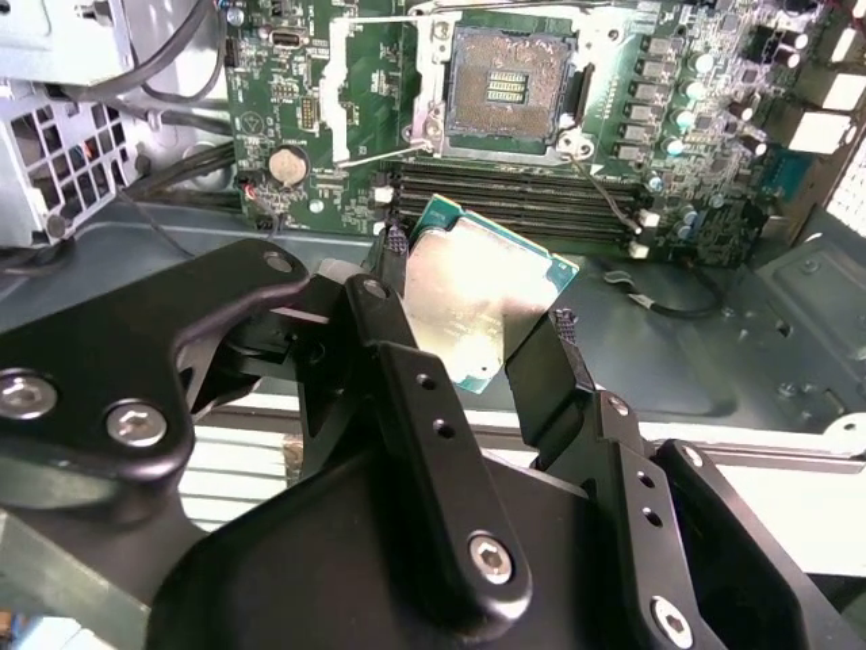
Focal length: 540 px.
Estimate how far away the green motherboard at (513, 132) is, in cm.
26.8
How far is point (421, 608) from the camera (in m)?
0.061
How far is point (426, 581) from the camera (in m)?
0.062
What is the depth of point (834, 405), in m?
0.211
